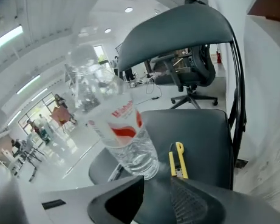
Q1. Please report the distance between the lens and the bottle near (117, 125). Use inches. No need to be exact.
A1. 4 in

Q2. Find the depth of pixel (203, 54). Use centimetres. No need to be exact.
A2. 65 cm

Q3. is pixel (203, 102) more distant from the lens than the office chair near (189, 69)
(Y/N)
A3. Y

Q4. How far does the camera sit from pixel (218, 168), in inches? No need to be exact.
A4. 4 in

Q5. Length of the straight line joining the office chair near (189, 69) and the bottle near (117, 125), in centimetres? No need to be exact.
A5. 90 cm

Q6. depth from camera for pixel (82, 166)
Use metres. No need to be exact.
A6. 1.09 m

